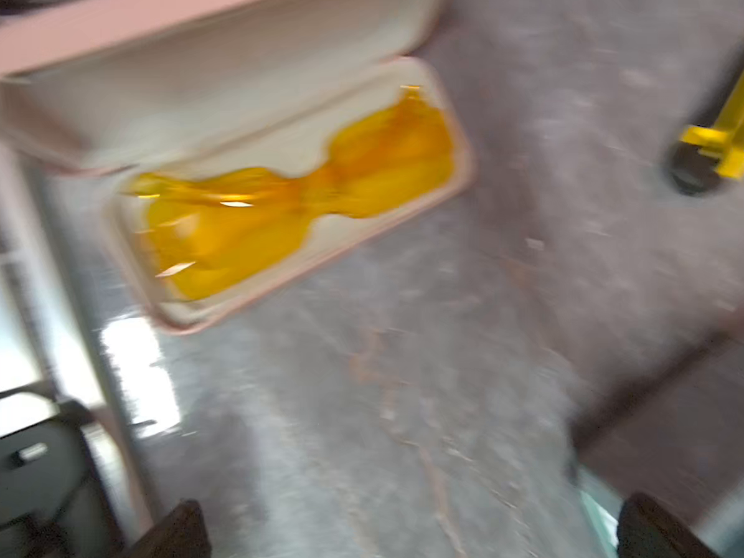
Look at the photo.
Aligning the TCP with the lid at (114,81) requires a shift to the left.
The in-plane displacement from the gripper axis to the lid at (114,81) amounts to 3.7 in to the left and 3.2 in up.
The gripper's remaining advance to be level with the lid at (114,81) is 3.2 in.
